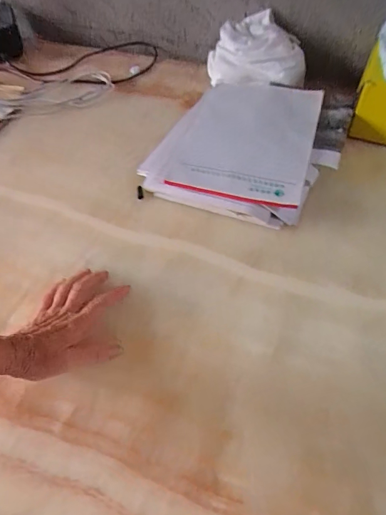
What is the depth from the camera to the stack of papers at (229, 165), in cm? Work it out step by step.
Edge pixels: (137, 171), (316, 170)
Physical span across the line of sight ≈ 28.7 cm
Span in the image = √((316 − 137)² + (171 − 170)²) = 179 px
Focal length ≈ 360 px
Distance from the camera = focal length × physical span ÷ span in the image = 360 × 28.7 ÷ 179 = 57.7 cm
